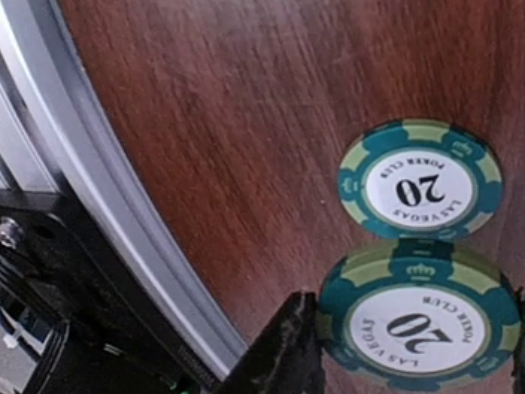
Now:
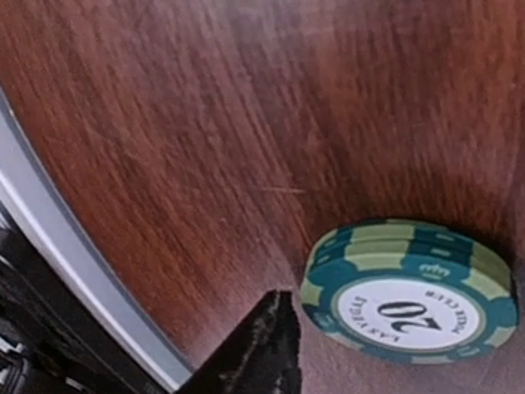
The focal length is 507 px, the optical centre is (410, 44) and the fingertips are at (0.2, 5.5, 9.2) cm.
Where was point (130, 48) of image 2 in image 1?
out of view
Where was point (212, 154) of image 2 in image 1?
[265, 78]
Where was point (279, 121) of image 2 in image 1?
[320, 41]
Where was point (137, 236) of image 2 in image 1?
[190, 171]
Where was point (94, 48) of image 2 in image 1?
out of view
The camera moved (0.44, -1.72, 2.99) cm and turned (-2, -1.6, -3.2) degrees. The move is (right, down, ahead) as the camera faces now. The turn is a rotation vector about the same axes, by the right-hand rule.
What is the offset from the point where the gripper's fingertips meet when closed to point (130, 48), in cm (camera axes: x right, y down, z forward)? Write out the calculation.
Same point in image 1: out of view, so can't triangulate
Depth: about 7.2 cm
Right of the camera: about -4.5 cm
Down from the camera: about 0.1 cm
Offset = (right, down, depth) - fingertips = (-4.5, 0.1, 7.2) - (0.2, 5.5, 9.2) = (-4.7, -5.4, -2.0) cm
Between the fingers? no
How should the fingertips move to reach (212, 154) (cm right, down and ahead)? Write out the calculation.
Same point in image 1: (265, 78)
Lens distortion: large, but it mostly cancels out here
Corrected for the turn = (265, 78) rotated by (2, 1.6, 3.2) degrees = (279, 52)
Parallax in y = 52 - 154 = -102 px
Pixels from centre = 52 - 44 = 8 px
Depth = (focal length * move down - pixels from centre * move ahead) / parallax = (507 * (-1.72) - 8 * 2.99) / (-102) = (-872.04 - 23.92) / (-102) = -895.96 / (-102) = 8.8 cm
Right of the camera: about -3.7 cm
Down from the camera: about 2.0 cm
Offset = (right, down, depth) - fingertips = (-3.7, 2.0, 8.8) - (0.2, 5.5, 9.2) = (-3.9, -3.5, -0.4) cm
Between the fingers? no
